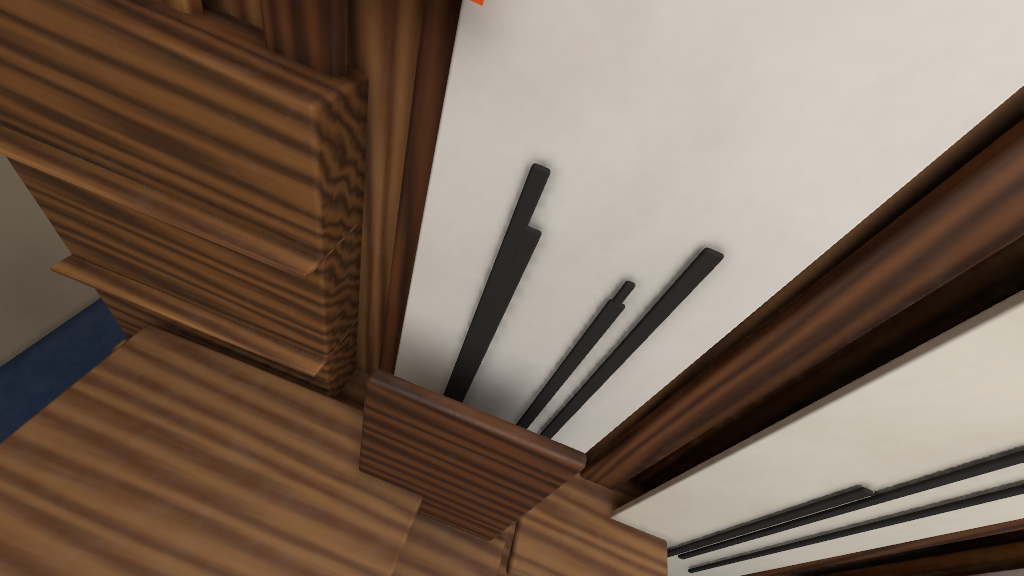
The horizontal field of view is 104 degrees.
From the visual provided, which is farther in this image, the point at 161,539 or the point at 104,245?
the point at 104,245

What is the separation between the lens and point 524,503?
84.9 cm

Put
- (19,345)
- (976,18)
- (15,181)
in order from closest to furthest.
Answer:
(976,18)
(15,181)
(19,345)

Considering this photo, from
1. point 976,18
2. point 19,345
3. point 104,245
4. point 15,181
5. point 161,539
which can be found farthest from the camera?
point 19,345

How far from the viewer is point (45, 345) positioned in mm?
1537

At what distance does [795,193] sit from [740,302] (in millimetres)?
179

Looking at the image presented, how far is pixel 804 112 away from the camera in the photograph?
0.41 meters

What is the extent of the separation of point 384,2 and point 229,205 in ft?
1.44

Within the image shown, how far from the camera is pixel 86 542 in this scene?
0.77 m

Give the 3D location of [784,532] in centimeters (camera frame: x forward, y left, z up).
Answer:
(102.1, -69.3, -62.2)

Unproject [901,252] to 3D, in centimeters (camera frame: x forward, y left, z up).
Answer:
(56.8, -55.1, 5.0)

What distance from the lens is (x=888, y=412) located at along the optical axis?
2.167 ft

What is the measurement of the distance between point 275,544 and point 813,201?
1.13 meters

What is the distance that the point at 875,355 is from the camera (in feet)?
2.50

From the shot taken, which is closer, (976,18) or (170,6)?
(976,18)

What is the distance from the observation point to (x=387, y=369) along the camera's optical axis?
1.15 m

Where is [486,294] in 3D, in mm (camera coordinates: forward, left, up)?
(694, 44, -11)

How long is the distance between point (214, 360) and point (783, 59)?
1.30 m

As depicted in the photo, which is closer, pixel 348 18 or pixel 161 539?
pixel 348 18

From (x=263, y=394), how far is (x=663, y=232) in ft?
3.40

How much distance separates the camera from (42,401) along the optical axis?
1422 millimetres

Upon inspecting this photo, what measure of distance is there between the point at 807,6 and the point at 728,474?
0.90m

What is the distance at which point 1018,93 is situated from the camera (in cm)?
46.8
